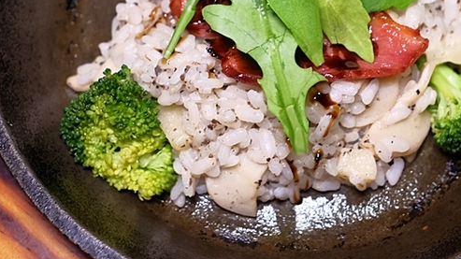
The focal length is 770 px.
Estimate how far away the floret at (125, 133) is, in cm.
24.0
